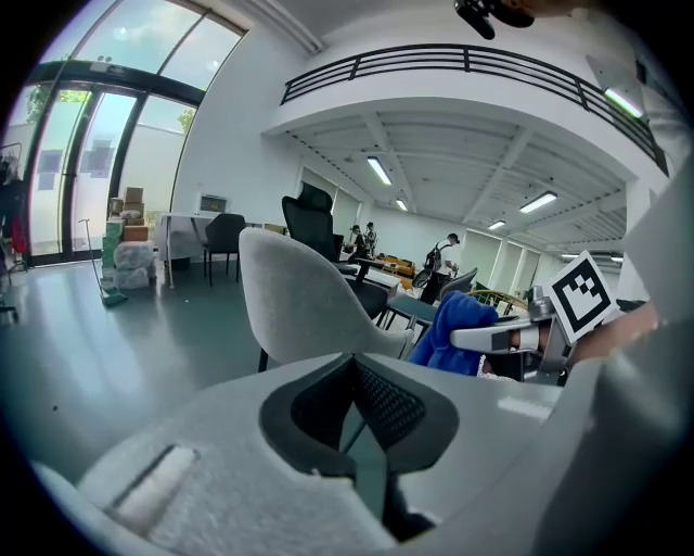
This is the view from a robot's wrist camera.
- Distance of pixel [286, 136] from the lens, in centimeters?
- 252.6 cm
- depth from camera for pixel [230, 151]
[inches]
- 74.0 in
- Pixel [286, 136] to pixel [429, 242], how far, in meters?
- 4.673 m
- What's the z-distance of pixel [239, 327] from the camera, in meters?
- 1.112 m
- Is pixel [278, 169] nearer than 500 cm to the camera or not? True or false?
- True
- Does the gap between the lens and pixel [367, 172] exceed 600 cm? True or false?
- False
